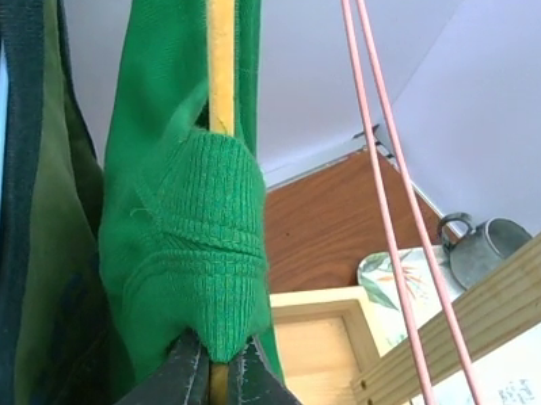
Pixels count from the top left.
| the green strap at <197, 229> depth value | 4.7 inches |
| depth of point <351, 178> | 31.4 inches |
| proximity winner point <167, 210> vs point <480, 96> | Point <167, 210> |
| point <425, 217> depth beyond point <155, 228> | 26.3 inches |
| depth at point <176, 248> | 4.8 inches |
| d(point <262, 365>, the green strap at <197, 229>) | 1.3 inches |
